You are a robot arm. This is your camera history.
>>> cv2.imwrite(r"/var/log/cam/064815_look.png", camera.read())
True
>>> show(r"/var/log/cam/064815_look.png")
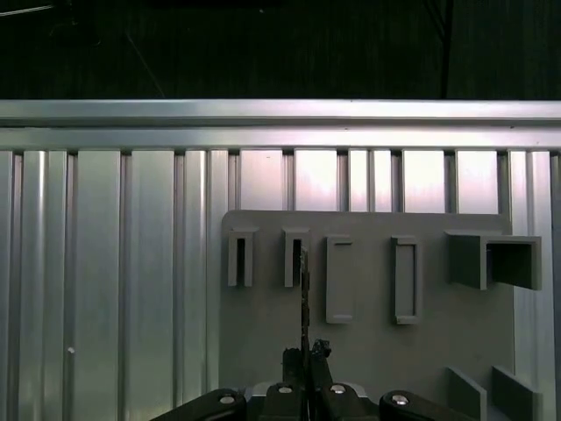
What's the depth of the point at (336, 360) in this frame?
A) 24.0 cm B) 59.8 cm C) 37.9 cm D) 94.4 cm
A) 24.0 cm
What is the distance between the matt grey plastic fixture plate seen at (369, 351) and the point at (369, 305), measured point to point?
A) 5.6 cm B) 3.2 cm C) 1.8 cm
B) 3.2 cm
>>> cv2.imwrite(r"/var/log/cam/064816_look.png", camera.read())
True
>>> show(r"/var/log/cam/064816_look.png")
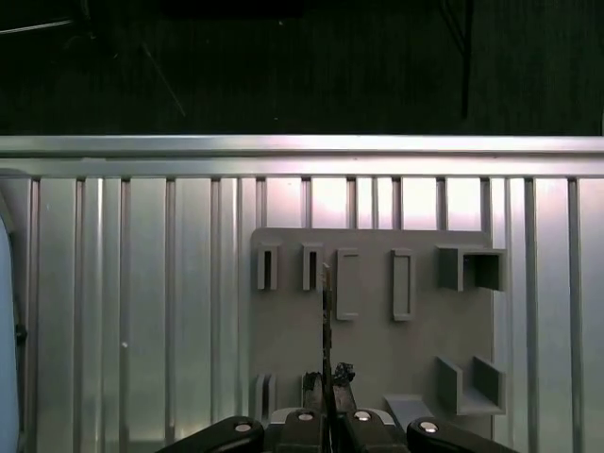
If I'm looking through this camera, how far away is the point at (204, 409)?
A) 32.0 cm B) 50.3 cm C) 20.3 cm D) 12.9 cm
A) 32.0 cm
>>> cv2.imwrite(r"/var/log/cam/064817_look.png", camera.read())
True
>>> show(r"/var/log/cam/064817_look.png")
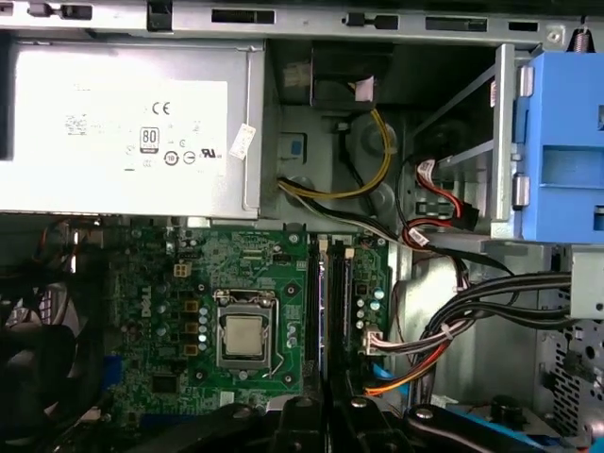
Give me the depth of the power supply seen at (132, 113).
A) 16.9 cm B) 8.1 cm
A) 16.9 cm
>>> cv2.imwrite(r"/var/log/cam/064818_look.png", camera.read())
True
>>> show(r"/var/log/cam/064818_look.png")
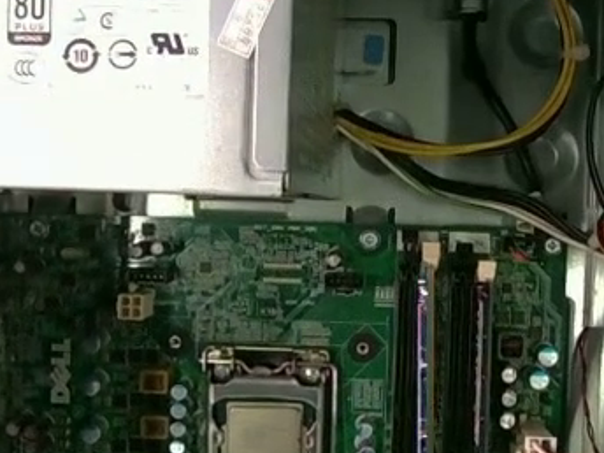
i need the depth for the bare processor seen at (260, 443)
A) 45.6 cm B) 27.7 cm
B) 27.7 cm
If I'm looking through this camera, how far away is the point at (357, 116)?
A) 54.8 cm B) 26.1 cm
B) 26.1 cm
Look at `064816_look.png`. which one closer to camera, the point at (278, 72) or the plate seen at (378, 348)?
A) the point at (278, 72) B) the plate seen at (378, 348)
B) the plate seen at (378, 348)
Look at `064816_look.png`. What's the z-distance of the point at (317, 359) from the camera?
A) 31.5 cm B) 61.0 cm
A) 31.5 cm
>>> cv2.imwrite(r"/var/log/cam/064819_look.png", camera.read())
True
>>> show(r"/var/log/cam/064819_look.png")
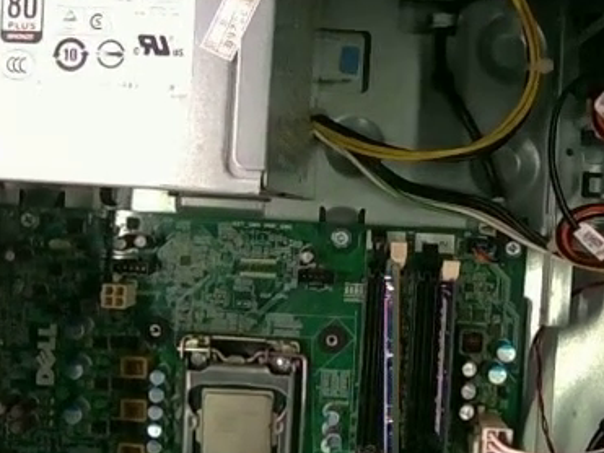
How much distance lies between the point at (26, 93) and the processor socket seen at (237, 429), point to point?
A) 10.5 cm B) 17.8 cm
B) 17.8 cm
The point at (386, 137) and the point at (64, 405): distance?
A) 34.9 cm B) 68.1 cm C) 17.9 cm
C) 17.9 cm
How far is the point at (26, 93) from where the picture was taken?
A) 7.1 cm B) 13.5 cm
B) 13.5 cm
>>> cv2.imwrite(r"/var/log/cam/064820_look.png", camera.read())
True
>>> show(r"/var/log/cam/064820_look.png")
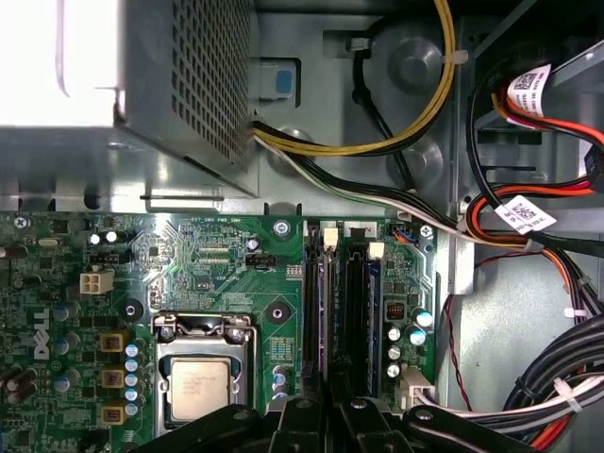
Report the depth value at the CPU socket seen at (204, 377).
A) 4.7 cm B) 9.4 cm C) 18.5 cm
C) 18.5 cm
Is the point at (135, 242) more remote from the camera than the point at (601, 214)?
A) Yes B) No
A) Yes
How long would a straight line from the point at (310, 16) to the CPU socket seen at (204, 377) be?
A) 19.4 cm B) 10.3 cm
A) 19.4 cm
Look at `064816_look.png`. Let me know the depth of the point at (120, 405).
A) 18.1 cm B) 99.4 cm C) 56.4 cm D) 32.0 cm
D) 32.0 cm
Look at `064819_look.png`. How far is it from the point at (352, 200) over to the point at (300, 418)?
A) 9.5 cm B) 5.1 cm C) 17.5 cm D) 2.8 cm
A) 9.5 cm
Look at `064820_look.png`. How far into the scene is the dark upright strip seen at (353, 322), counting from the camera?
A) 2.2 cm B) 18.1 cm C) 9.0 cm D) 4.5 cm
B) 18.1 cm
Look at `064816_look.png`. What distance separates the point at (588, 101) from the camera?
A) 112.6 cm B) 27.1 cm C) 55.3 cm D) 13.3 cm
A) 112.6 cm
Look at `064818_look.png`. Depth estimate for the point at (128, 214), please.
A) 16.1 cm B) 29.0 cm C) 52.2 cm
B) 29.0 cm
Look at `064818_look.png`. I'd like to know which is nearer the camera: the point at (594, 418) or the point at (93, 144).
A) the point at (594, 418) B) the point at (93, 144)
B) the point at (93, 144)
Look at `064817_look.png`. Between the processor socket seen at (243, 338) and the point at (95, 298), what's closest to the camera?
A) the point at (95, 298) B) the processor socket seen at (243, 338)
A) the point at (95, 298)
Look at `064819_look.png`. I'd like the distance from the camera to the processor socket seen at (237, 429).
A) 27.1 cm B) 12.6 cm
A) 27.1 cm
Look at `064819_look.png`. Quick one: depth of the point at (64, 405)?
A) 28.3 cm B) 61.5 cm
A) 28.3 cm
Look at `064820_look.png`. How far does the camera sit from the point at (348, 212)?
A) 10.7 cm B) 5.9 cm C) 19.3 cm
C) 19.3 cm
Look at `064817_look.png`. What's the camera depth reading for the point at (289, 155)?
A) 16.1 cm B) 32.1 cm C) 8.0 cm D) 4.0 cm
B) 32.1 cm
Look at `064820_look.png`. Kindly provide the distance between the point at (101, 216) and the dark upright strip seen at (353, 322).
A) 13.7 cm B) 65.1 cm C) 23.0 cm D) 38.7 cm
A) 13.7 cm
